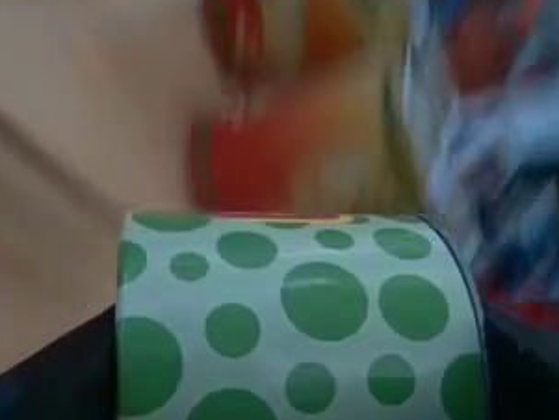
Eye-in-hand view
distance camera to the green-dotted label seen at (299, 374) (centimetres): 8.1
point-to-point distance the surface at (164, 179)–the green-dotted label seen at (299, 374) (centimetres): 18.1
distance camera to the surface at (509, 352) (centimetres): 8.6
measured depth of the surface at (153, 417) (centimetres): 7.7
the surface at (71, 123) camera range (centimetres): 20.4
